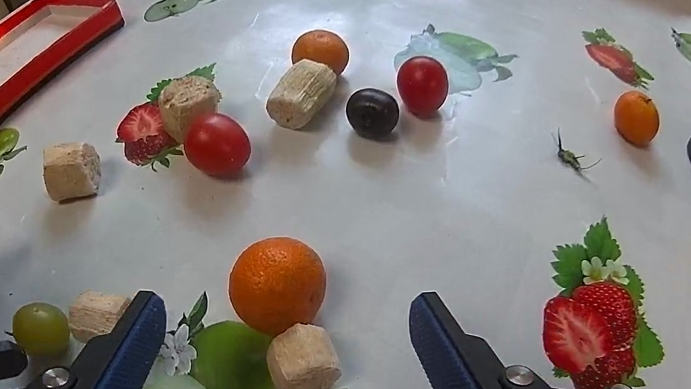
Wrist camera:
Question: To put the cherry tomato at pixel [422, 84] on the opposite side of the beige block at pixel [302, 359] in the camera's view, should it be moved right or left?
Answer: left

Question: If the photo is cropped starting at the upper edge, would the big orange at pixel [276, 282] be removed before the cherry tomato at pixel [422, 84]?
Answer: no

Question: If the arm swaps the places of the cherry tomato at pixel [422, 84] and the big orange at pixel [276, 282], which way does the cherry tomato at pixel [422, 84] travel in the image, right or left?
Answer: left

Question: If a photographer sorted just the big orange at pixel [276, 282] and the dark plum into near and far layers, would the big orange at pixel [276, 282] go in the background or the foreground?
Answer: the foreground

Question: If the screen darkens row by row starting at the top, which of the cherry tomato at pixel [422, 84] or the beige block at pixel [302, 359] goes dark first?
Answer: the cherry tomato

